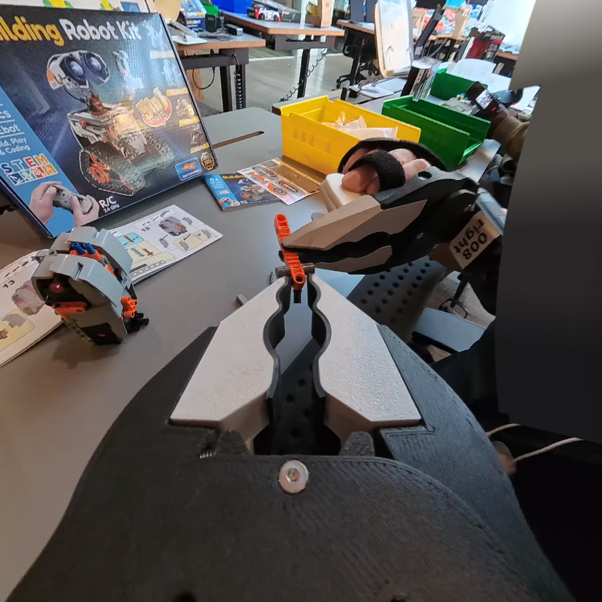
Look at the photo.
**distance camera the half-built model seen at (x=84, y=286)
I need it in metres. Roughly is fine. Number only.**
0.22

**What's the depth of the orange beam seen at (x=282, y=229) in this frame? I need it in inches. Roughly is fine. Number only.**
6

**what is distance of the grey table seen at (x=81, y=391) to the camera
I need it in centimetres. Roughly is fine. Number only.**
26

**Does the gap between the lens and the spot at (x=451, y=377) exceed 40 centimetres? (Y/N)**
N.

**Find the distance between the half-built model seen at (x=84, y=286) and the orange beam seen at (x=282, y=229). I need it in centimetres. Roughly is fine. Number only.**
18

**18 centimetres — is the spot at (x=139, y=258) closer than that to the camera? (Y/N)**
N.

